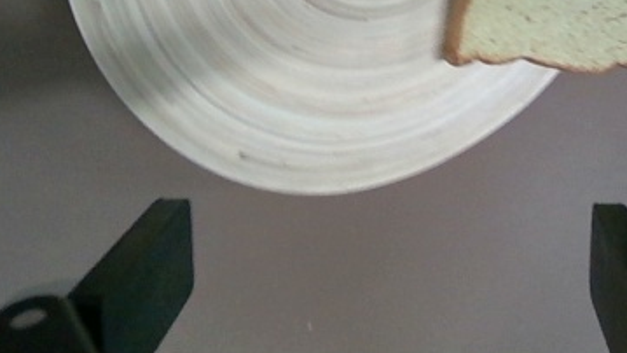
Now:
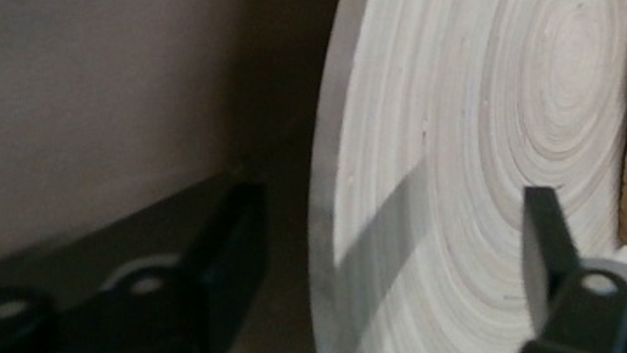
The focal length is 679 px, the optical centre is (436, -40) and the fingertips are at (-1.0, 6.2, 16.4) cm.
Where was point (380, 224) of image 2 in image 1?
out of view
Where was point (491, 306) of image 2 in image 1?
[276, 47]
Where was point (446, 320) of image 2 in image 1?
[219, 36]
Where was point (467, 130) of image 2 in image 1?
out of view
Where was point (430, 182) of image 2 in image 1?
out of view
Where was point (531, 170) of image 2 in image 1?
out of view
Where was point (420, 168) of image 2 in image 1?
out of view
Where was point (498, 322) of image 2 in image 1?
[283, 60]
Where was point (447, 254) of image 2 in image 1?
out of view
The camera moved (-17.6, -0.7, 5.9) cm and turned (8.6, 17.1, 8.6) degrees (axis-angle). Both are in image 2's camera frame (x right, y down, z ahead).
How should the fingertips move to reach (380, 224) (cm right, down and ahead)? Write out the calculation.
In image 1: out of view, so can't triangulate
Depth by eye ≈ 15.6 cm
Right of the camera = (x - centre x) * depth / focal length = (380 - 436) * 15.6 / 679 = -1.3 cm
Down from the camera = (y - centre y) * depth / focal length = (224 - (-40)) * 15.6 / 679 = 6.1 cm
From the fingertips = (right, down, depth) - fingertips = (-1.3, 6.1, 15.6) - (-1.0, 6.2, 16.4) = (-0.3, -0.1, -0.8) cm
Between the fingers? yes
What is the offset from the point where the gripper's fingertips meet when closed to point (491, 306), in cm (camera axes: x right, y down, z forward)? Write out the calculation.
In image 1: (276, 47)
Lens distortion: small
With the camera's turn undone = (276, 47) rotated by (-8.6, -17.1, -8.6) degrees = (55, 216)
Disparity in x = 55 - 491 = -436 px
Pixels from centre = 55 - 436 = -381 px
Depth = (focal length * move right - pixels from centre * move ahead) / disparity = (679 * (-17.6) - (-381) * 5.9) / (-436) = (-11950.4 - (-2247.9)) / (-436) = -9702.5 / (-436) = 22.3 cm
Right of the camera = (x - centre x) * depth / focal length = (491 - 436) * 22.3 / 679 = 1.8 cm
Down from the camera = (y - centre y) * depth / focal length = (306 - (-40)) * 22.3 / 679 = 11.4 cm
From the fingertips = (right, down, depth) - fingertips = (1.8, 11.4, 22.3) - (-1.0, 6.2, 16.4) = (2.8, 5.2, 5.9) cm
Between the fingers? no
